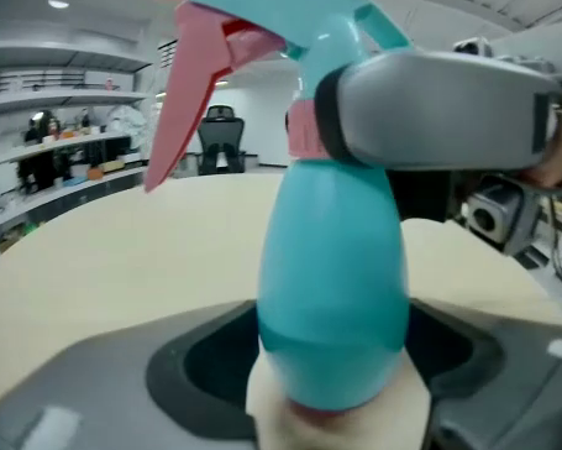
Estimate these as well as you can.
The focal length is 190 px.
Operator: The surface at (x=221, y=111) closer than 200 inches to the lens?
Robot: Yes
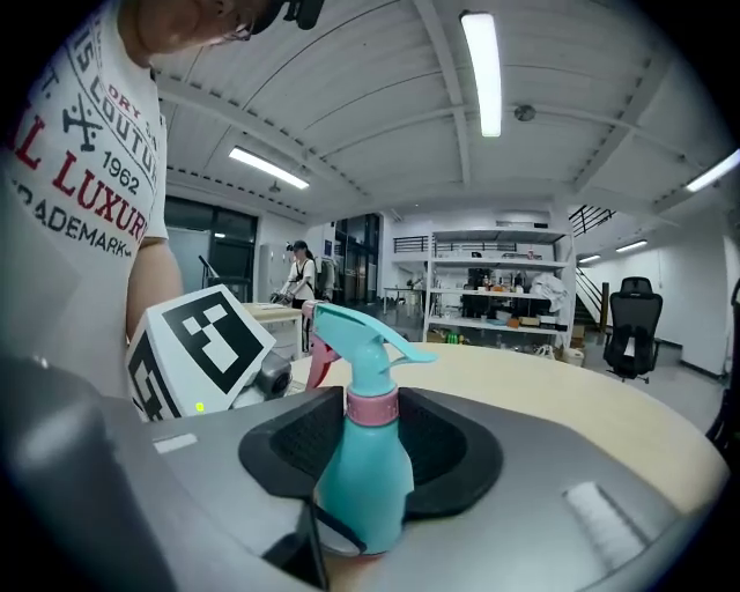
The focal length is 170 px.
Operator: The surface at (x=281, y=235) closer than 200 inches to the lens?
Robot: Yes
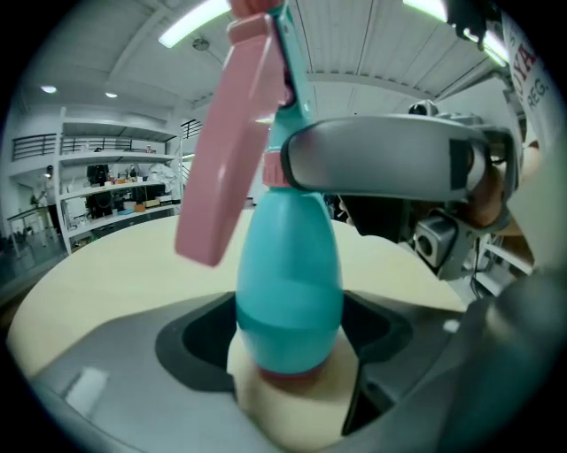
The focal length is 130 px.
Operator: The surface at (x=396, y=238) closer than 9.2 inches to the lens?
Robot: Yes
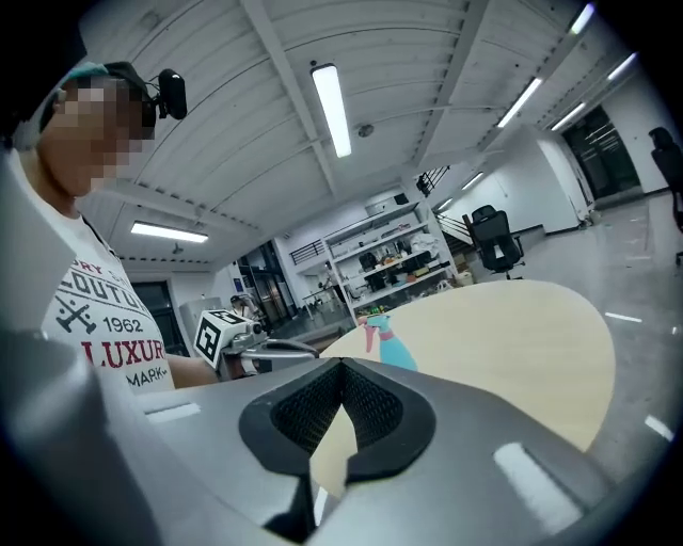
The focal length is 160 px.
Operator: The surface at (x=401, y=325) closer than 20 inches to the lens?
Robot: No
